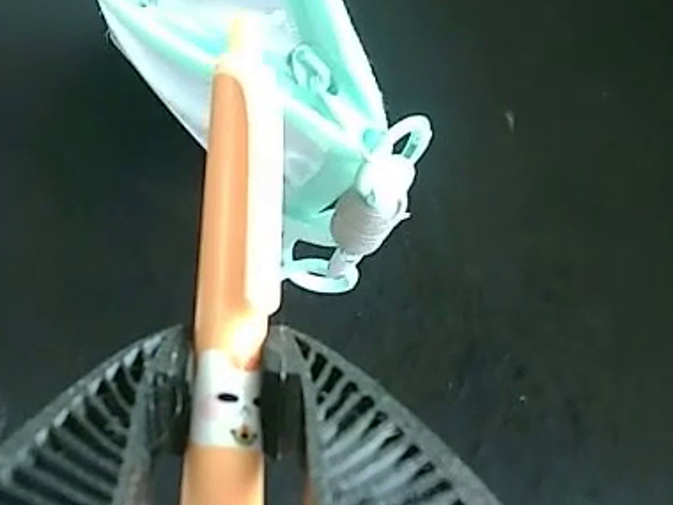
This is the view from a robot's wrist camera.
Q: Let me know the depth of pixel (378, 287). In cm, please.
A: 38.3 cm
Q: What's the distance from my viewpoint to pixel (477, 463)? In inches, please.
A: 14.7 in
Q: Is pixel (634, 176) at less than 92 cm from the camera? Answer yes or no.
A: yes
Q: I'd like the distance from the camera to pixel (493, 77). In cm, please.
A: 43.3 cm
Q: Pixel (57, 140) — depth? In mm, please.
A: 360 mm
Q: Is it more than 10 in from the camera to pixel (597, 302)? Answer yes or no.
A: yes
